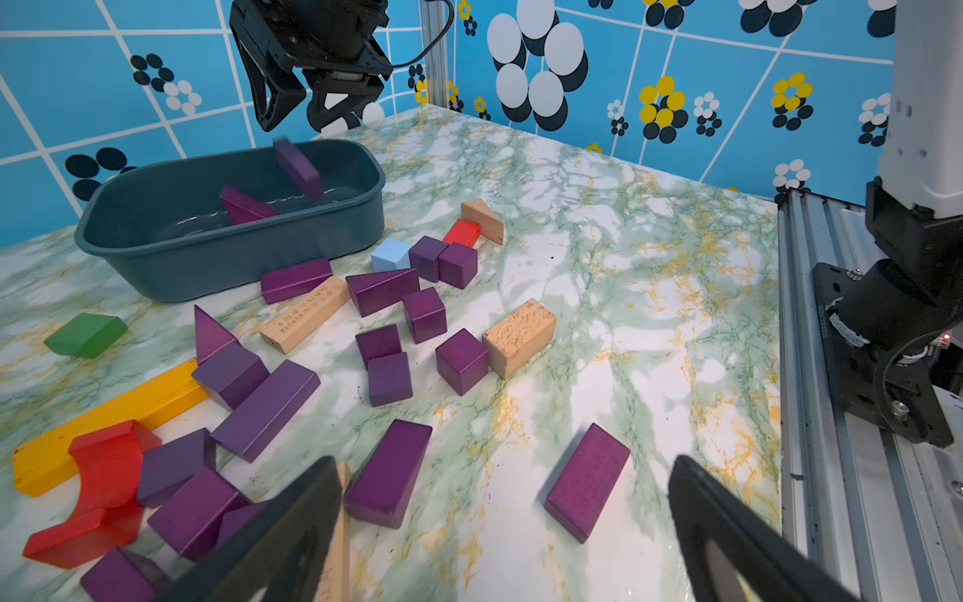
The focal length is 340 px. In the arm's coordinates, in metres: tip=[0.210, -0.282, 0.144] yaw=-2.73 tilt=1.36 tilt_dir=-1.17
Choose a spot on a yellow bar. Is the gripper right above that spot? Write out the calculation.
Yellow bar: pixel (172, 392)
Where the gripper would land: (486, 590)
Gap right in the image ≈ -0.219 m
Gap up in the image ≈ 0.093 m
Image right, in the arm's axes = (cos(yaw), sin(yaw)) = (cos(-2.73), sin(-2.73)) = (-0.916, -0.400)
Image up, in the arm's axes = (-sin(yaw), cos(yaw)) = (0.400, -0.916)
Move = gap right × image right + gap up × image up = -0.219 × (-0.916, -0.400) + 0.093 × (0.400, -0.916) = (0.238, 0.002) m
Goal = tip + move = (0.210, -0.282) + (0.238, 0.002) = (0.448, -0.280) m
Distance to move = √(0.238² + 0.002²) = 0.238 m
Lined up (within 0.02 m)? 0.238 ≥ 0.02, so no
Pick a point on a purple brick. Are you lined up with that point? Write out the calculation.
Purple brick: pixel (379, 494)
Where the gripper would land: (486, 590)
Gap right in the image ≈ -0.061 m
Gap up in the image ≈ 0.034 m
Image right, in the arm's axes = (cos(yaw), sin(yaw)) = (cos(-2.73), sin(-2.73)) = (-0.916, -0.400)
Image up, in the arm's axes = (-sin(yaw), cos(yaw)) = (0.400, -0.916)
Move = gap right × image right + gap up × image up = -0.061 × (-0.916, -0.400) + 0.034 × (0.400, -0.916) = (0.069, -0.007) m
Goal = tip + move = (0.210, -0.282) + (0.069, -0.007) = (0.279, -0.289) m
Distance to move = √(0.069² + (-0.007)²) = 0.069 m
Lined up (within 0.02 m)? 0.069 ≥ 0.02, so no
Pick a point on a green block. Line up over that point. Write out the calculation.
Green block: pixel (105, 327)
Where the gripper would land: (486, 590)
Gap right in the image ≈ -0.307 m
Gap up in the image ≈ 0.145 m
Image right, in the arm's axes = (cos(yaw), sin(yaw)) = (cos(-2.73), sin(-2.73)) = (-0.916, -0.400)
Image up, in the arm's axes = (-sin(yaw), cos(yaw)) = (0.400, -0.916)
Move = gap right × image right + gap up × image up = -0.307 × (-0.916, -0.400) + 0.145 × (0.400, -0.916) = (0.339, -0.010) m
Goal = tip + move = (0.210, -0.282) + (0.339, -0.010) = (0.549, -0.292) m
Distance to move = √(0.339² + (-0.010)²) = 0.339 m
Already lined up (within 0.02 m)? 0.339 ≥ 0.02, so no
